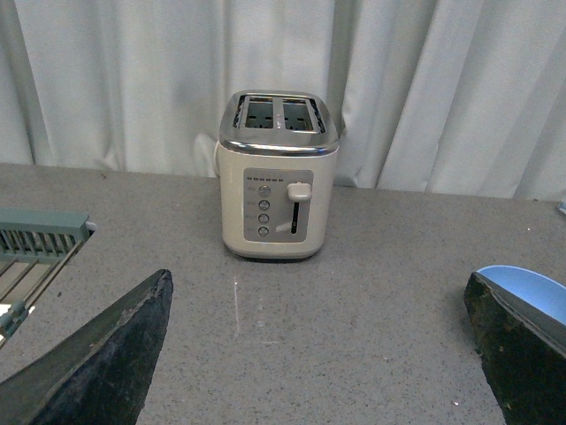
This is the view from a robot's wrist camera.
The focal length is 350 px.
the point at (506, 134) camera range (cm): 64
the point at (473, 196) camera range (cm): 73
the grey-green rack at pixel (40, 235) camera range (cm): 58
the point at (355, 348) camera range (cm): 40
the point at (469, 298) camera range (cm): 10
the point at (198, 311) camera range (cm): 43
